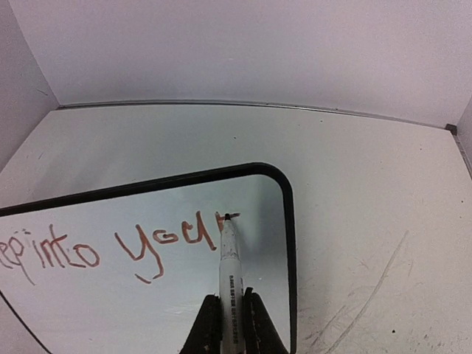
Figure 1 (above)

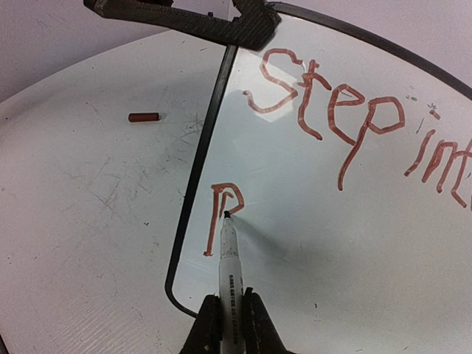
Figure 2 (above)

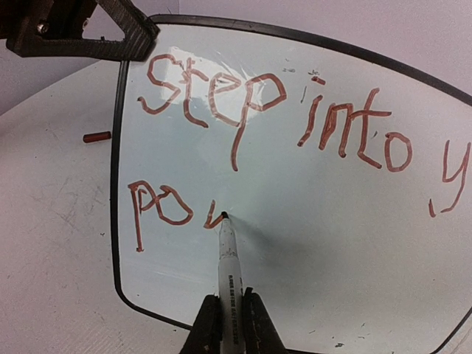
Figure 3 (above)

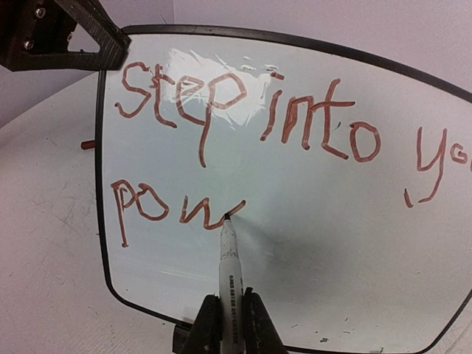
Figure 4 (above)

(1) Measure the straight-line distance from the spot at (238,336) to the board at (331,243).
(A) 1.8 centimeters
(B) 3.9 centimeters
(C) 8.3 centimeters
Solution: (C)
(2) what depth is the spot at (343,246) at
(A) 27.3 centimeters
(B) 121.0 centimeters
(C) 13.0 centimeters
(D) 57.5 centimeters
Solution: (C)
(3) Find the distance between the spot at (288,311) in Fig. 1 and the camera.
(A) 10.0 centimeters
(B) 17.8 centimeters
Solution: (B)
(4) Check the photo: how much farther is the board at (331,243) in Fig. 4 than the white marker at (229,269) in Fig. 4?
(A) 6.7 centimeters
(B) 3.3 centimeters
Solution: (B)
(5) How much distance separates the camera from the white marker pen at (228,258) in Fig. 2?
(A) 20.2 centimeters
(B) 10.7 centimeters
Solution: (B)
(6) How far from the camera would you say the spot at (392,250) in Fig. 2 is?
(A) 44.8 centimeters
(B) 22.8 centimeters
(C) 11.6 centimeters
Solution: (C)
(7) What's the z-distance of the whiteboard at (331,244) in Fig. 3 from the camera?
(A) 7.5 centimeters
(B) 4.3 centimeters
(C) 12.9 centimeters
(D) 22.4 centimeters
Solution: (C)
